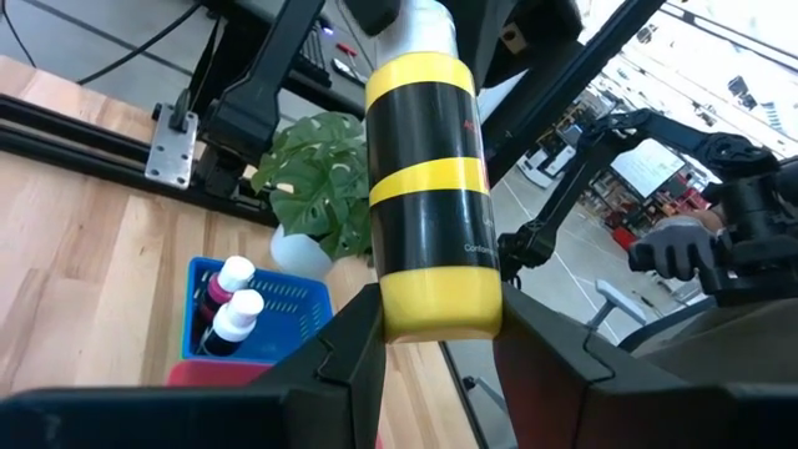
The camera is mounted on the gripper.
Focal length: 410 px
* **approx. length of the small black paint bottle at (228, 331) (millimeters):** 66
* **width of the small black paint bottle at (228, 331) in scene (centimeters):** 3
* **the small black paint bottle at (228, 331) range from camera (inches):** 14
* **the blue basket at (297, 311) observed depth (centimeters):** 49
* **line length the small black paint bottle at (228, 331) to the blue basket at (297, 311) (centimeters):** 15
